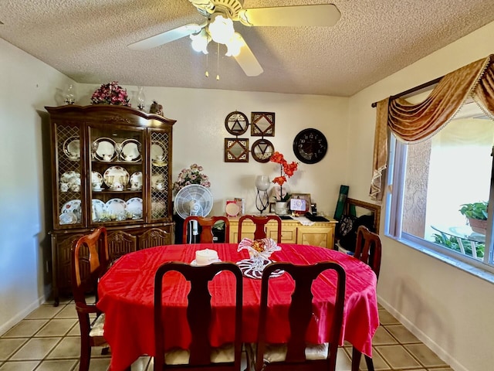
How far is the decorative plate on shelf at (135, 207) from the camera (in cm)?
289.5
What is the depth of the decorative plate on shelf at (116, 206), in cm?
287.1
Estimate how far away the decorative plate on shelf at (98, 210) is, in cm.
278.4
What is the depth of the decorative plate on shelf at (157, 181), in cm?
295.1
